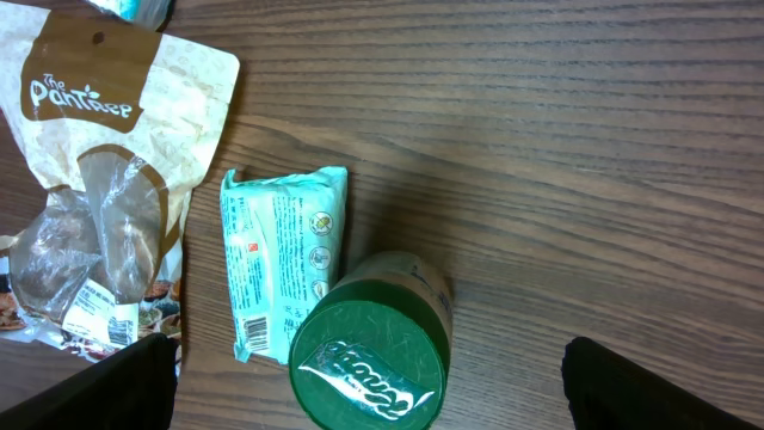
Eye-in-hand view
1. Which would a tape measure from the camera show a smaller reading for, the green-lidded jar or the pale green packet @ (281, 264)?
the green-lidded jar
2. From which side should air be blown at the beige snack bag @ (102, 178) to move it toward the photo's middle, right or left?
left
3. If the screen darkens row by row starting at the bottom, which of the pale green packet @ (281, 264) or the green-lidded jar goes dark first?
the green-lidded jar
